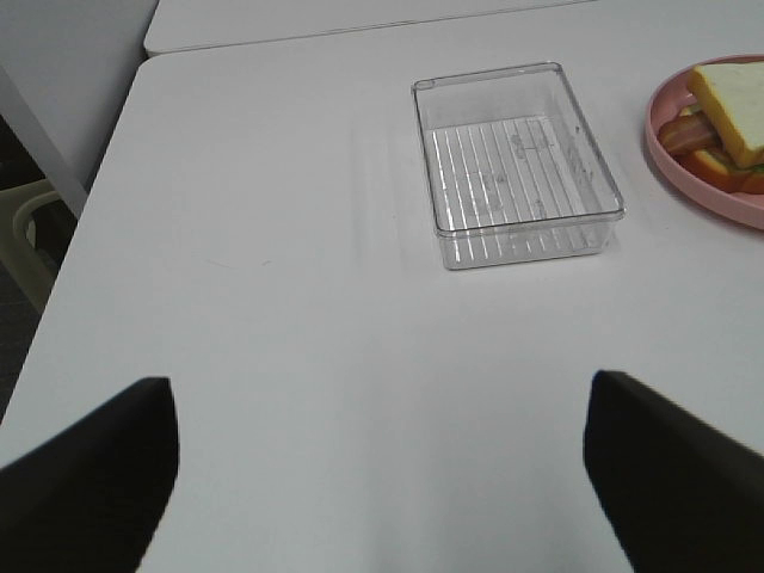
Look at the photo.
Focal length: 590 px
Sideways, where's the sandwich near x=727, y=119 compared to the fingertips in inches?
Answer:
Right by 10.7 inches.
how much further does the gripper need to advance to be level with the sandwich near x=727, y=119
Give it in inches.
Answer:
14.1 inches.
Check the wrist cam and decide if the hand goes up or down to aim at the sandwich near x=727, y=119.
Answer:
Up.
